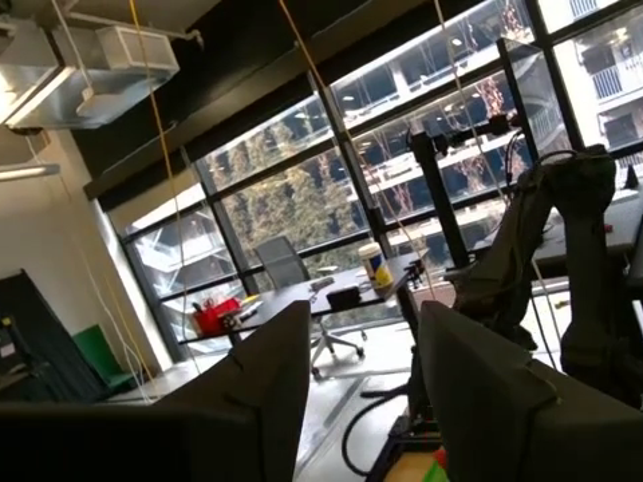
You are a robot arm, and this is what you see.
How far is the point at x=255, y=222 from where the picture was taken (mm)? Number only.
4078
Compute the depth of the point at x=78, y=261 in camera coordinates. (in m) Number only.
4.776
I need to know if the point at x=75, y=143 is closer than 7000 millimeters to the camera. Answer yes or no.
yes
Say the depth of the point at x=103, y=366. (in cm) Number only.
480.1
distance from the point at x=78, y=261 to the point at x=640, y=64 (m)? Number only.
5.255
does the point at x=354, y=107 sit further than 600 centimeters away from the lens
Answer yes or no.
no
